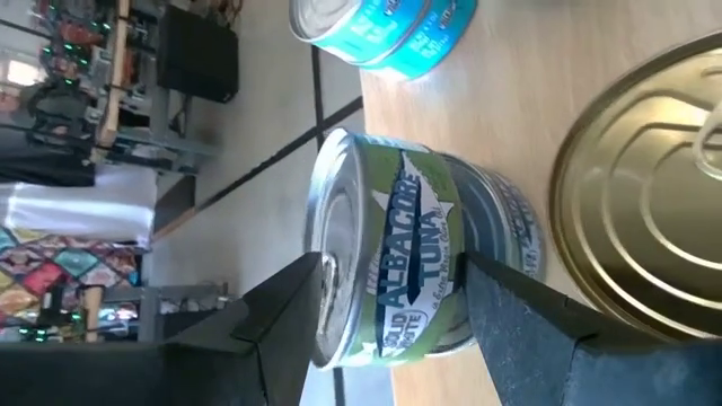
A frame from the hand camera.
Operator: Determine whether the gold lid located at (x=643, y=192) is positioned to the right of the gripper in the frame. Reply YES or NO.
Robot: YES.
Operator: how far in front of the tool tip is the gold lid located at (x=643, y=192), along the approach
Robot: 0.8 in.
